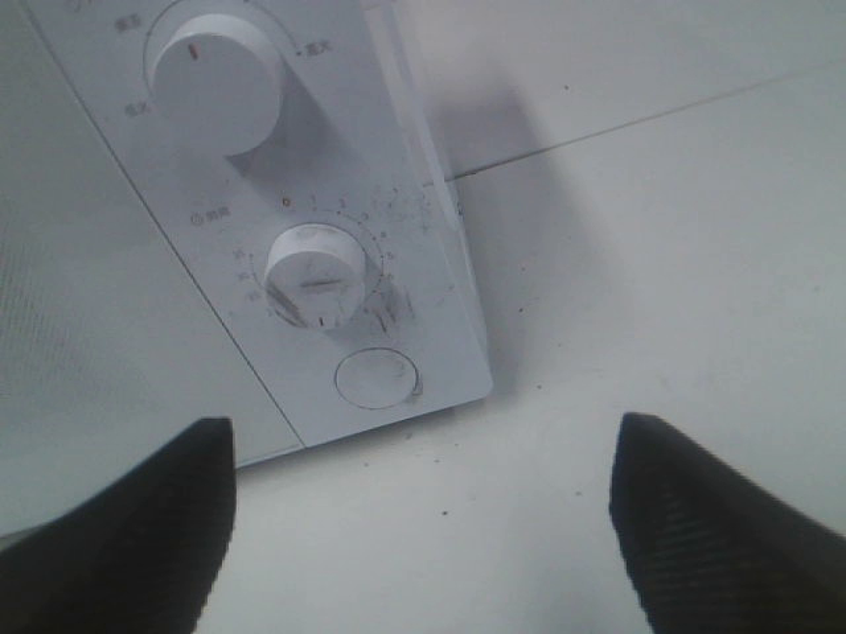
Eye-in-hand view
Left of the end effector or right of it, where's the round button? The round button is positioned to the gripper's left.
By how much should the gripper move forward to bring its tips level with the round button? Projected onto the approach axis, the distance from the fingertips to the round button comes to 14.6 cm.
